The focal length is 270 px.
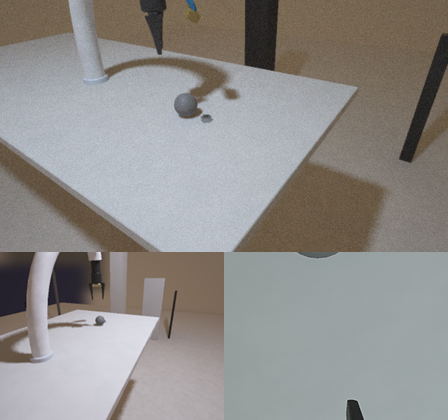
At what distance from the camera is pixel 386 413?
0.39 meters

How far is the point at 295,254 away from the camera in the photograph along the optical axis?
10.15 inches

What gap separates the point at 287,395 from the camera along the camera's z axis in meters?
0.35

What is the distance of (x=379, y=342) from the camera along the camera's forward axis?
319mm

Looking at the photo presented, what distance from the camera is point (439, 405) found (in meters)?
0.38

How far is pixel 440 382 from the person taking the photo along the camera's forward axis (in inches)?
14.24

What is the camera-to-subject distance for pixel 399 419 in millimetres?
395

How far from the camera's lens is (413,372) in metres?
0.35

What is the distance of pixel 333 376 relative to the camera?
0.34m
